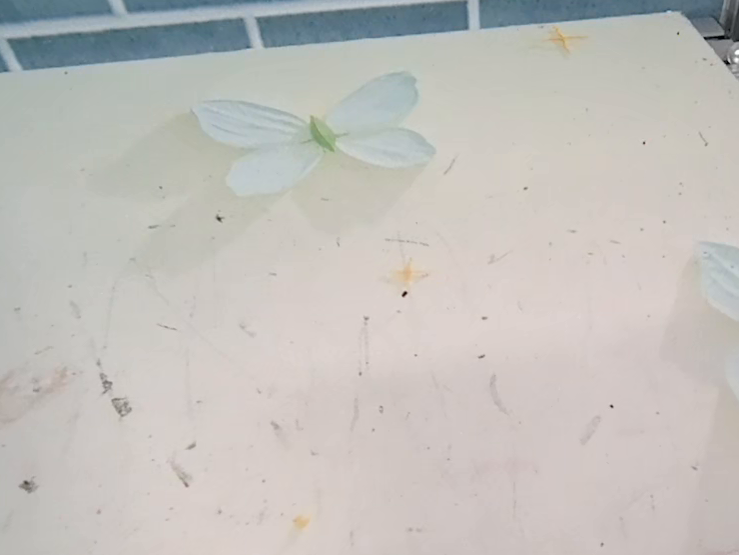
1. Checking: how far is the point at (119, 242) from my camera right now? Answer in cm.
29.8
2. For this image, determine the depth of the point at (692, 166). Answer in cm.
28.6
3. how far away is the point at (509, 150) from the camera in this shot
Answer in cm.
31.2
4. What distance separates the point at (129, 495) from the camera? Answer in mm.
208
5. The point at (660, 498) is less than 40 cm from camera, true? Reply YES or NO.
YES
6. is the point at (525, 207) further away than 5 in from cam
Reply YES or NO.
YES
